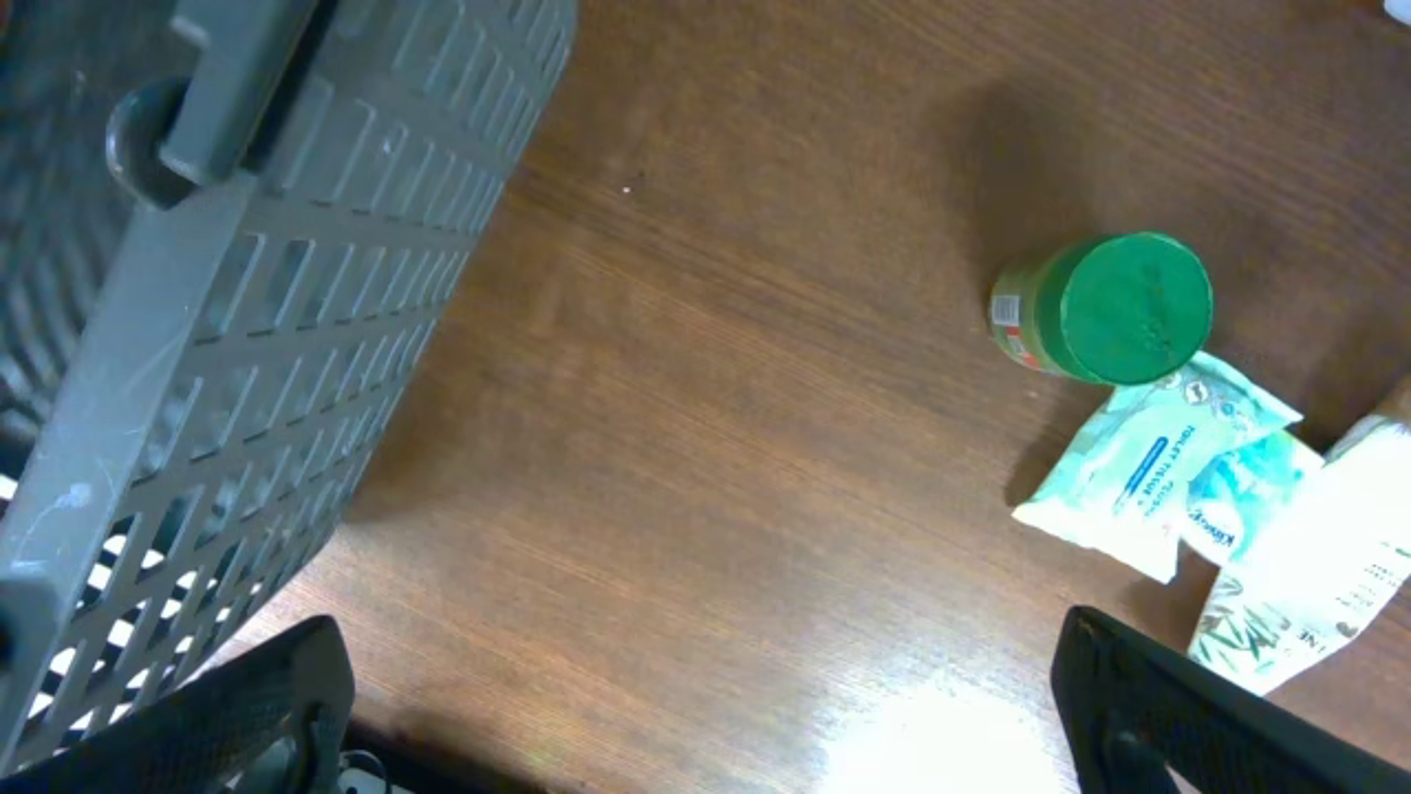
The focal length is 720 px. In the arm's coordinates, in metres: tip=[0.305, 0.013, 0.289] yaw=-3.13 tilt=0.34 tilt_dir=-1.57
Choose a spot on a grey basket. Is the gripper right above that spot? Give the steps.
Grey basket: pixel (281, 283)
Spot straight below the gripper: (705, 399)
Offset right in the image ≈ -0.104 m
Offset up in the image ≈ 0.052 m
Image right, in the arm's axes = (cos(yaw), sin(yaw)) = (cos(-3.13), sin(-3.13)) = (-1.000, -0.012)
Image up, in the arm's axes = (-sin(yaw), cos(yaw)) = (0.012, -1.000)
Move = offset right × image right + offset up × image up = -0.104 × (-1.000, -0.012) + 0.052 × (0.012, -1.000) = (0.105, -0.051) m
Goal = tip + move = (0.305, 0.013) + (0.105, -0.051) = (0.410, -0.038) m
Length of the move = √(0.105² + (-0.051)²) = 0.117 m
Lined up (within 0.02 m)? 0.117 ≥ 0.02, so no
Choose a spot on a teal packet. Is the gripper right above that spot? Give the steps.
Teal packet: pixel (1110, 503)
Spot straight below the gripper: (705, 399)
Offset right in the image ≈ 0.210 m
Offset up in the image ≈ -0.050 m
Image right, in the arm's axes = (cos(yaw), sin(yaw)) = (cos(-3.13), sin(-3.13)) = (-1.000, -0.012)
Image up, in the arm's axes = (-sin(yaw), cos(yaw)) = (0.012, -1.000)
Move = offset right × image right + offset up × image up = 0.210 × (-1.000, -0.012) + (-0.050) × (0.012, -1.000) = (-0.211, 0.047) m
Goal = tip + move = (0.305, 0.013) + (-0.211, 0.047) = (0.094, 0.060) m
Length of the move = √((-0.211)² + 0.047²) = 0.216 m
Lined up (within 0.02 m)? 0.216 ≥ 0.02, so no
